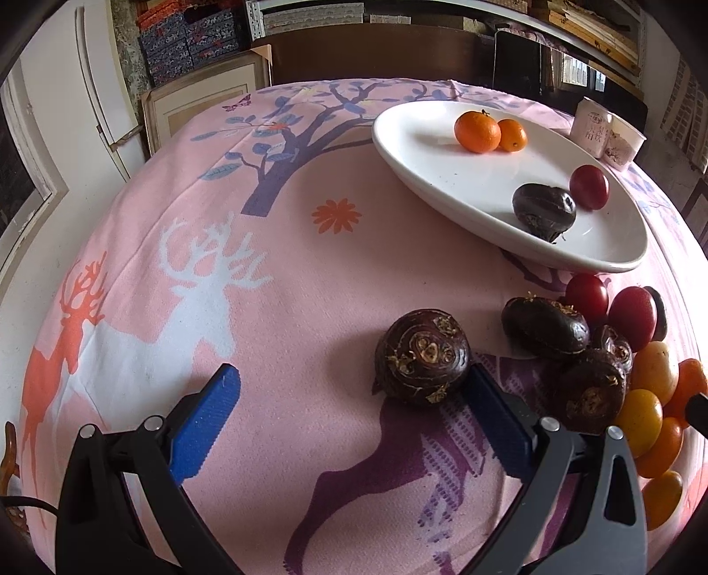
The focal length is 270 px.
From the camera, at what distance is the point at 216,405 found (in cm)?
8.8

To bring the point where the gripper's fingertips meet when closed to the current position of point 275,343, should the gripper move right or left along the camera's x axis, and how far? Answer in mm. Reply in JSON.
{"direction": "left", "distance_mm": 36}

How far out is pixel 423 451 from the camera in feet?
0.313

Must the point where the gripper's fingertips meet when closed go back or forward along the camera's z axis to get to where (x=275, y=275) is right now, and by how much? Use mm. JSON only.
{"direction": "forward", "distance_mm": 20}

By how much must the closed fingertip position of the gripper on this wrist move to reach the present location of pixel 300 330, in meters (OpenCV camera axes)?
(-0.024, -0.015, 0.000)

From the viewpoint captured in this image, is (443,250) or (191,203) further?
(191,203)

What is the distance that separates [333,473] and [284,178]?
20.9cm

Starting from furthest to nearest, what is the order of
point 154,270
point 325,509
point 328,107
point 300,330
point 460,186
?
point 328,107 > point 460,186 > point 154,270 > point 300,330 > point 325,509

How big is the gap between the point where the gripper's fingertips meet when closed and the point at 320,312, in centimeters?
2.9

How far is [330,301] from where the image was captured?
0.457 feet

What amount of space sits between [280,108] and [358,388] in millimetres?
396

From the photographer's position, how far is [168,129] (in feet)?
2.796

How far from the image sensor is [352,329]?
13.0 cm

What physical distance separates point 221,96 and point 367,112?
926mm

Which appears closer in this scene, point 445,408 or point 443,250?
point 445,408

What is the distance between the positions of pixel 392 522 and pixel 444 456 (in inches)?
1.40

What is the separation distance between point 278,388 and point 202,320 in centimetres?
6.1

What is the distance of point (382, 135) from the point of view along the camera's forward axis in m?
0.172

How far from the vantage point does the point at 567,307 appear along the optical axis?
98 millimetres

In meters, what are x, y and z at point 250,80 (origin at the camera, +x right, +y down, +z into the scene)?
(-0.387, -0.817, 0.768)

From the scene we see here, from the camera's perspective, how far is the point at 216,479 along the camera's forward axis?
0.088 metres

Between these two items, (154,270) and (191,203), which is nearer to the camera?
(154,270)

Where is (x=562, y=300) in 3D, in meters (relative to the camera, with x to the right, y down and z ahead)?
(0.129, 0.006, 0.129)

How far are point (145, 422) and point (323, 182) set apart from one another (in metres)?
0.192

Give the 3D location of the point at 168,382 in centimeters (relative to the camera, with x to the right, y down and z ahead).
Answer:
(-9.5, 4.8, 11.4)

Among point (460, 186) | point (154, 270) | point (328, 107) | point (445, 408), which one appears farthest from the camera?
point (328, 107)

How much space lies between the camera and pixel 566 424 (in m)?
0.081
